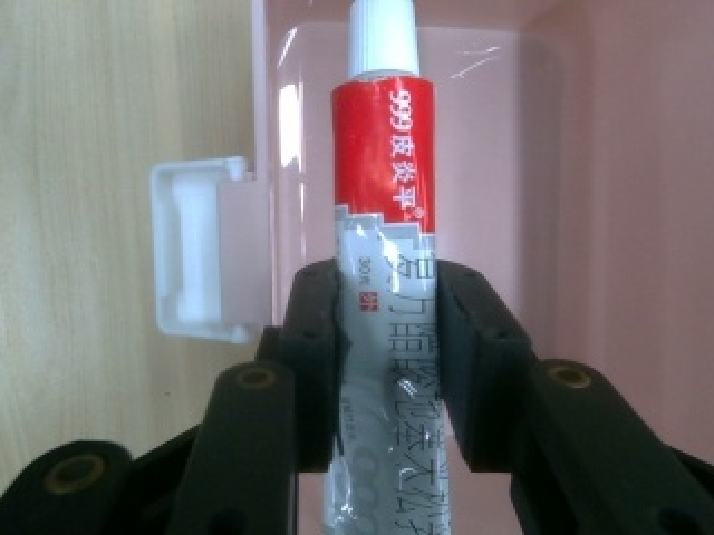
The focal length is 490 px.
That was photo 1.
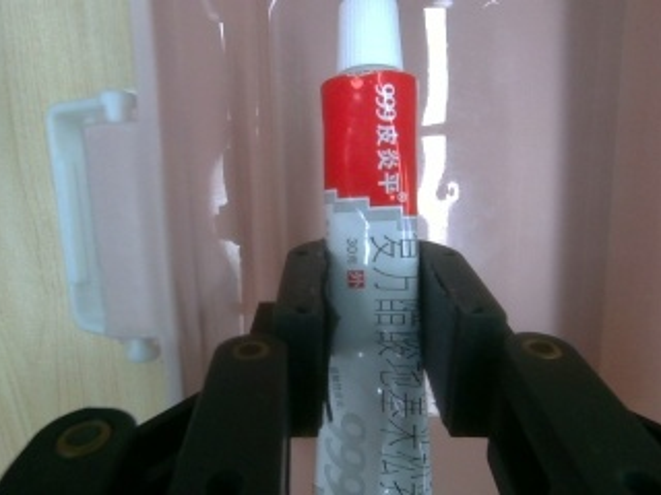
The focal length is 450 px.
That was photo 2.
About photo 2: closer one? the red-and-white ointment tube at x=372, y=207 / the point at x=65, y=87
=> The red-and-white ointment tube at x=372, y=207.
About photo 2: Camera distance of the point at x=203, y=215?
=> 0.193 m.
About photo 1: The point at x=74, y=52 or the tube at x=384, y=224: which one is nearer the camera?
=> The tube at x=384, y=224.
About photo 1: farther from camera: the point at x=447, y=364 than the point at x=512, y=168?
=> No.
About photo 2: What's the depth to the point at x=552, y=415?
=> 0.052 m.
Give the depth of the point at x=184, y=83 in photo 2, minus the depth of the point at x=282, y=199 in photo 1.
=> -0.051 m.
